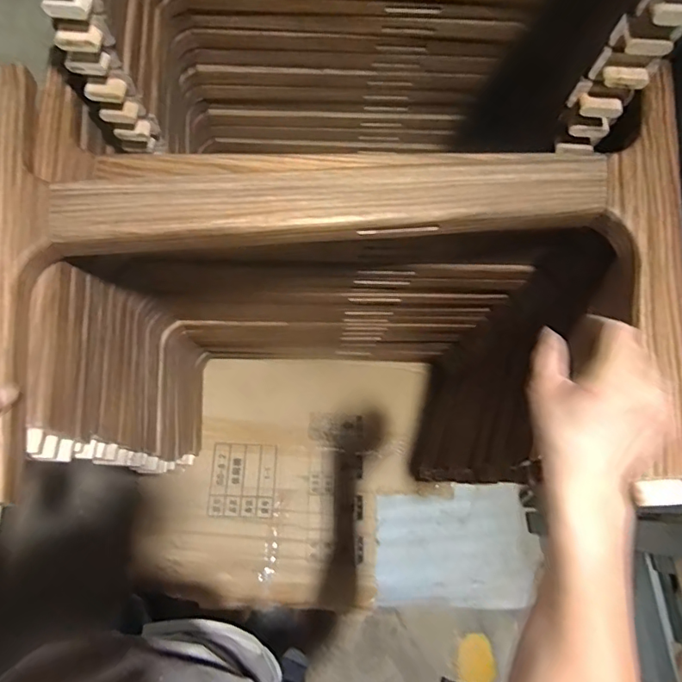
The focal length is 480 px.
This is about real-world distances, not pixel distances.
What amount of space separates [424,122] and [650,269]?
0.70 metres

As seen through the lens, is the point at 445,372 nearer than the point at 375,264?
No

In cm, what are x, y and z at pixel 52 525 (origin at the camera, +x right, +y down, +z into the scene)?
(-84.4, 53.7, 138.8)

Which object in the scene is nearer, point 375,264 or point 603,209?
point 603,209

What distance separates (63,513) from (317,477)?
76.8 cm

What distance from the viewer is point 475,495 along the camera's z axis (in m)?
1.35

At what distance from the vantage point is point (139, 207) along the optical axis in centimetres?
51.9

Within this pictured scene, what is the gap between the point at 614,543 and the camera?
14.50 inches

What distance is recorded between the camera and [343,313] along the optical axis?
38.07 inches

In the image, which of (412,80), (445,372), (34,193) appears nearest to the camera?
(34,193)

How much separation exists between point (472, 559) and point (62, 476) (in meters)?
1.17

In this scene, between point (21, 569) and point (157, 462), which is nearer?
point (157, 462)

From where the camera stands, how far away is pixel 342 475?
131.3cm

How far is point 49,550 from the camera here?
1359mm

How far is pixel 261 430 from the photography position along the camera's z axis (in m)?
1.34

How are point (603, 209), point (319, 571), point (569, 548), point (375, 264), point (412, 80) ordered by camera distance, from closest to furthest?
point (569, 548), point (603, 209), point (375, 264), point (412, 80), point (319, 571)

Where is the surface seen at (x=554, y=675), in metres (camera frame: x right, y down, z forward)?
(0.146, 0.229, 0.357)

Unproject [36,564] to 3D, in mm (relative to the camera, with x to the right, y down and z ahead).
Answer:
(-859, 627, 1343)

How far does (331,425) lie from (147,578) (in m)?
0.58

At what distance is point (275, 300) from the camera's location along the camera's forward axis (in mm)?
881

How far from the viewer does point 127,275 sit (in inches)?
27.97

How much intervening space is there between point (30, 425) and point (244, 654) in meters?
0.35

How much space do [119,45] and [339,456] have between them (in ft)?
3.44
